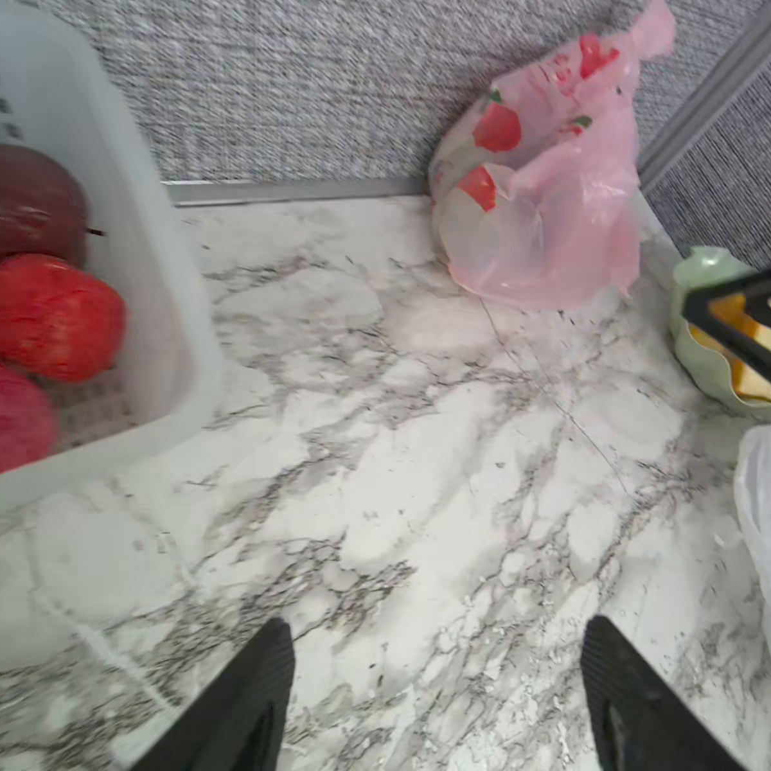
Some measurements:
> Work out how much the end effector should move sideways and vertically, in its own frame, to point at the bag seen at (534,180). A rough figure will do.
9 cm to the right, 7 cm up
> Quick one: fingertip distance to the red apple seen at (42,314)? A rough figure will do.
about 25 cm
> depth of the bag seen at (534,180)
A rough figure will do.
about 36 cm
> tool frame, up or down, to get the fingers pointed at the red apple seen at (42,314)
up
